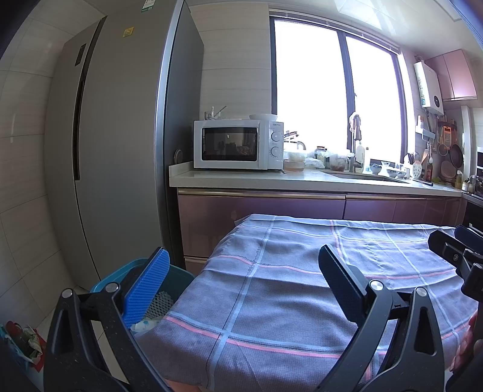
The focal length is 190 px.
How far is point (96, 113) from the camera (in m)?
0.569
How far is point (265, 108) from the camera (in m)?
1.199
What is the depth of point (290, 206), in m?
0.737
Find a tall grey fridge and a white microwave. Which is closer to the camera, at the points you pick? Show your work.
Tall grey fridge: at (123, 109), depth ~ 57.0 cm
White microwave: at (222, 143), depth ~ 90.0 cm
Comparison: 57.0 < 90.0
Answer: tall grey fridge
